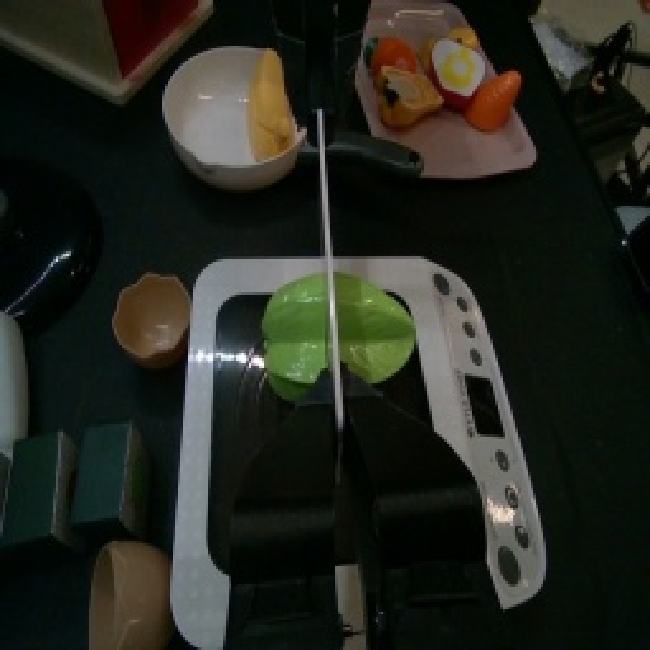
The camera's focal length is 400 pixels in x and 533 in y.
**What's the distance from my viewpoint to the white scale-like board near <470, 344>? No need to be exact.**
9 inches

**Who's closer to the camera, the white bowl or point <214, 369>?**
point <214, 369>

